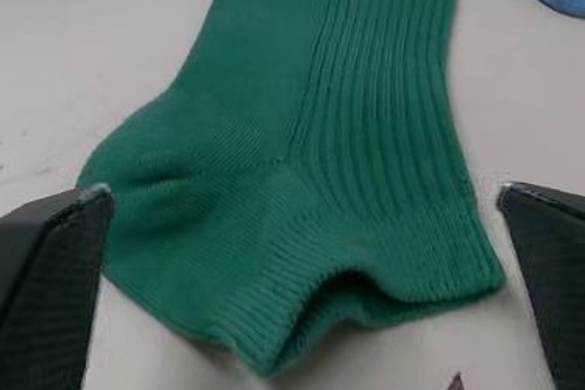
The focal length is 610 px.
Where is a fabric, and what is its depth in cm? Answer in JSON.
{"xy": [294, 189], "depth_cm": 14.7}
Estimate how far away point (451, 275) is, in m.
0.128
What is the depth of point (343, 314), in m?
0.122
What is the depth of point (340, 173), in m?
0.150
